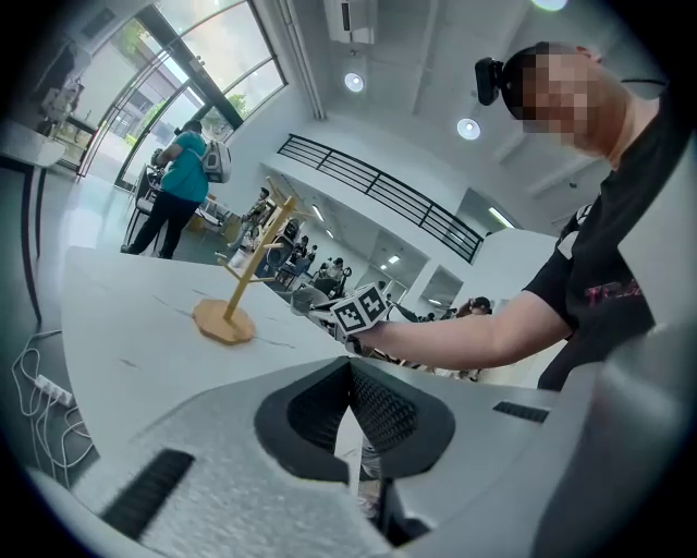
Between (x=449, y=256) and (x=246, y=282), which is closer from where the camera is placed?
(x=246, y=282)

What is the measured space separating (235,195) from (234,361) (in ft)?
16.134

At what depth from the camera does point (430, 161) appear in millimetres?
3388

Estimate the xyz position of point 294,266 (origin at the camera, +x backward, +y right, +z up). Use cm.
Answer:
(-355.1, -119.1, 22.6)

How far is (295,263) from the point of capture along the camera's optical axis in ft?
11.732

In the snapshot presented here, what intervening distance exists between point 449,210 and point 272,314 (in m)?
4.322

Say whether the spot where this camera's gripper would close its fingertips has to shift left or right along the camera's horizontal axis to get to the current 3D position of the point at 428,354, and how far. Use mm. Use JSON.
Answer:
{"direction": "right", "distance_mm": 138}

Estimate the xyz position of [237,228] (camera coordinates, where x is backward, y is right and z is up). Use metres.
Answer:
(-3.610, -2.777, 1.220)

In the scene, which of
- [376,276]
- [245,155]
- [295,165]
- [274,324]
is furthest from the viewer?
[376,276]

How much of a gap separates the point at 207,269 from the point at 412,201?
4.153 meters

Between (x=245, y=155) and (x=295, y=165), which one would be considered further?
(x=295, y=165)

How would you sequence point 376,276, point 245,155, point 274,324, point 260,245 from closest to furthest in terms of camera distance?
1. point 260,245
2. point 274,324
3. point 245,155
4. point 376,276

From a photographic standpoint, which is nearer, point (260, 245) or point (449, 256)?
point (260, 245)

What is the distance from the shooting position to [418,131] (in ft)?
10.098

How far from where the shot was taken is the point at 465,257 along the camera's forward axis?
3.455 m

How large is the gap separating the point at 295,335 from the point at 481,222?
482.7cm

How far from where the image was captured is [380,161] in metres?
3.642

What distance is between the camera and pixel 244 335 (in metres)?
0.345

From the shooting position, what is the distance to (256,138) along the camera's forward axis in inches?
121.76

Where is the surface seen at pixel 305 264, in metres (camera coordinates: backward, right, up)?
(-3.518, -0.932, 0.270)

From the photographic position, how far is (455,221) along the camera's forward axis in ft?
11.288

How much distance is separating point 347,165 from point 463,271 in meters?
3.921

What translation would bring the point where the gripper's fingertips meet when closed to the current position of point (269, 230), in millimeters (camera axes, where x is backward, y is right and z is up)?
(-222, -179, 154)

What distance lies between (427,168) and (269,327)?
4667 millimetres

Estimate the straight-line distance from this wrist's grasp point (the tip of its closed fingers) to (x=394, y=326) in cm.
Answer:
22.1

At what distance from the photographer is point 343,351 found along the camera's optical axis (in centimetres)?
62.7

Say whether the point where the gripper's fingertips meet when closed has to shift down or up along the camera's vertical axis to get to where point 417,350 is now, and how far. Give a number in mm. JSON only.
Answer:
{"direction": "down", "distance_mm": 82}
